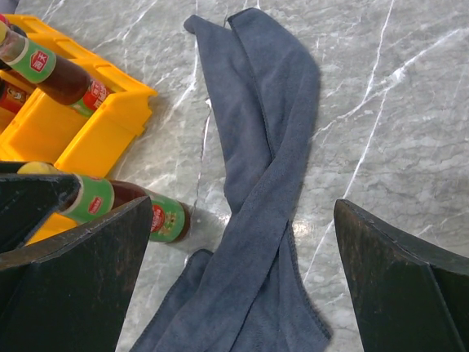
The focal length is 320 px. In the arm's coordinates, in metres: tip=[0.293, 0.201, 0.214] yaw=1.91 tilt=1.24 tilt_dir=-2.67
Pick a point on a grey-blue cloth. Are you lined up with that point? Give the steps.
Grey-blue cloth: at (238, 308)
Spot straight below the gripper: (318, 248)
Offset right in the image ≈ -0.078 m
Offset up in the image ≈ -0.057 m
Image right, in the arm's axes = (cos(yaw), sin(yaw)) = (cos(1.91), sin(1.91)) = (-0.333, 0.943)
Image up, in the arm's axes = (-sin(yaw), cos(yaw)) = (-0.943, -0.333)
Move = offset right * image right + offset up * image up = -0.078 * (-0.333, 0.943) + (-0.057) * (-0.943, -0.333) = (0.080, -0.055) m
New position = tip + move = (0.293, 0.201) + (0.080, -0.055) = (0.373, 0.146) m
Distance to move = sqrt(0.080^2 + (-0.055)^2) = 0.097 m
Lined up (within 0.02 m)? 0.097 >= 0.02, so no
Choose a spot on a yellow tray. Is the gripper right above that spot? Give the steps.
Yellow tray: at (47, 132)
Spot straight below the gripper: (318, 248)
Offset right in the image ≈ -0.363 m
Offset up in the image ≈ 0.163 m
Image right, in the arm's axes = (cos(yaw), sin(yaw)) = (cos(1.91), sin(1.91)) = (-0.333, 0.943)
Image up, in the arm's axes = (-sin(yaw), cos(yaw)) = (-0.943, -0.333)
Move = offset right * image right + offset up * image up = -0.363 * (-0.333, 0.943) + 0.163 * (-0.943, -0.333) = (-0.033, -0.397) m
New position = tip + move = (0.293, 0.201) + (-0.033, -0.397) = (0.260, -0.196) m
Distance to move = sqrt((-0.033)^2 + (-0.397)^2) = 0.398 m
Lined up (within 0.02 m)? 0.398 >= 0.02, so no
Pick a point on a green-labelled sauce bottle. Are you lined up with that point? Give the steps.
Green-labelled sauce bottle: at (100, 195)
Spot straight below the gripper: (318, 248)
Offset right in the image ≈ -0.155 m
Offset up in the image ≈ 0.035 m
Image right, in the arm's axes = (cos(yaw), sin(yaw)) = (cos(1.91), sin(1.91)) = (-0.333, 0.943)
Image up, in the arm's axes = (-sin(yaw), cos(yaw)) = (-0.943, -0.333)
Move = offset right * image right + offset up * image up = -0.155 * (-0.333, 0.943) + 0.035 * (-0.943, -0.333) = (0.019, -0.158) m
New position = tip + move = (0.293, 0.201) + (0.019, -0.158) = (0.312, 0.043) m
Distance to move = sqrt(0.019^2 + (-0.158)^2) = 0.159 m
Lined up (within 0.02 m)? 0.159 >= 0.02, so no
